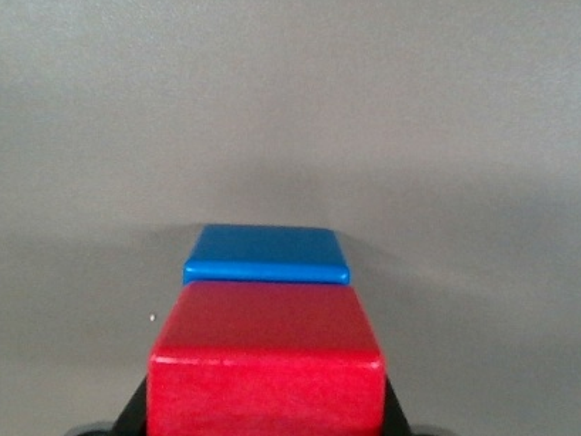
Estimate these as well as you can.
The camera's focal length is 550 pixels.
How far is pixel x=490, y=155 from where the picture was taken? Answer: 202 mm.
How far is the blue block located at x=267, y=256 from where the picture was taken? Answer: 172 mm.
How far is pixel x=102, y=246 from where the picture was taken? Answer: 209 mm.
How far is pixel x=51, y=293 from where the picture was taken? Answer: 213 mm.
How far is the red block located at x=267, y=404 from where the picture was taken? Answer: 121 mm.
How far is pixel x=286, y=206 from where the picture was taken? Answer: 206 mm.
